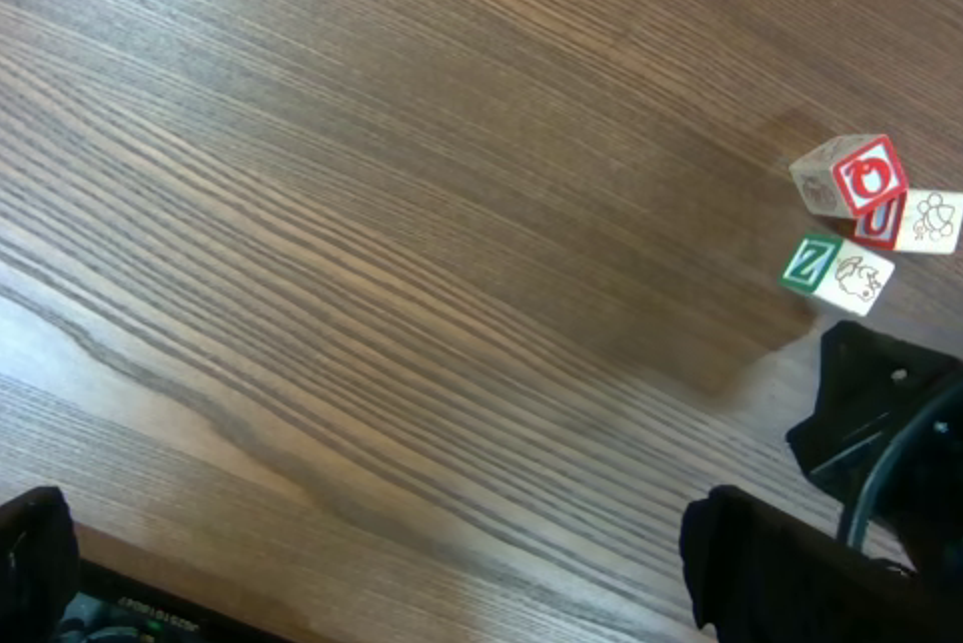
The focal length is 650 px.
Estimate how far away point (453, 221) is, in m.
0.327
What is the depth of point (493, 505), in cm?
36.0
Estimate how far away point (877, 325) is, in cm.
34.8
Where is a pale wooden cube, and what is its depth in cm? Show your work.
Pixel: (835, 271)
Edges: (824, 299), (852, 243)
Size in the image = sqrt((852 - 824)^2 + (299 - 243)^2) = 63 px
Real size: about 2.9 cm
Distance = focal length * real size / size in the image = 650 * 2.9 / 63 = 29.9 cm
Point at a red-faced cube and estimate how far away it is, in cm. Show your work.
Pixel: (849, 177)
Edges: (831, 139), (868, 212)
Size in the image = sqrt((868 - 831)^2 + (212 - 139)^2) = 82 px
Real size: about 4.0 cm
Distance = focal length * real size / size in the image = 650 * 4.0 / 82 = 31.7 cm
